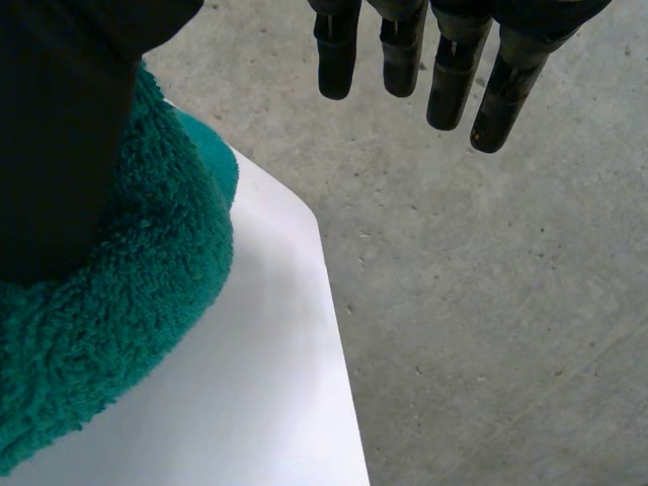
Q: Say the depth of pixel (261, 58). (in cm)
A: About 43.8 cm
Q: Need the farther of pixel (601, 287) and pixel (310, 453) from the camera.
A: Pixel (601, 287)
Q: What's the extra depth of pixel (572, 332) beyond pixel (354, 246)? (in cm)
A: About 8.6 cm
